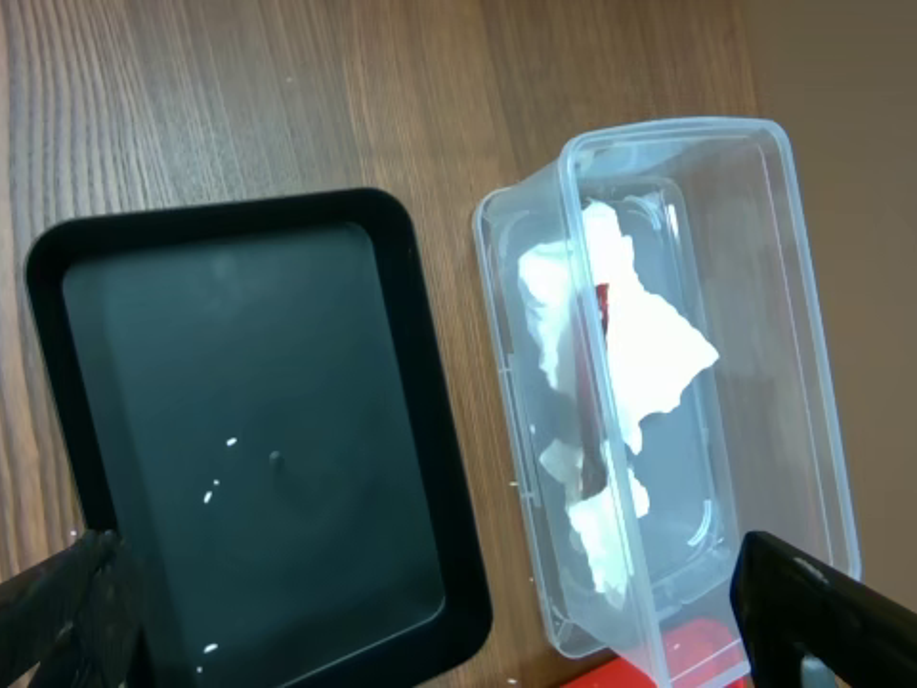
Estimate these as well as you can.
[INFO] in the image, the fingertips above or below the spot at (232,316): Below.
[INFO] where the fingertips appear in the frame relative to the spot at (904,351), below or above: Below.
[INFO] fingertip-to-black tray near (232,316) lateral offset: Left: 4.4 inches.
